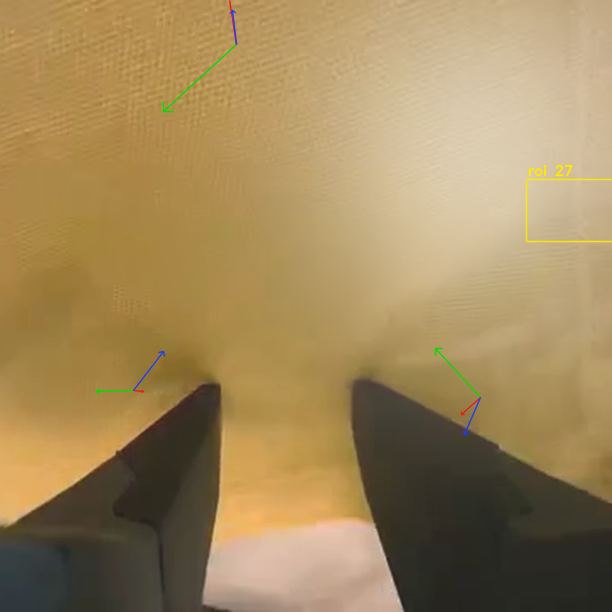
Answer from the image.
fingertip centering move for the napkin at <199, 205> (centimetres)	left by 1.6, up by 4.1
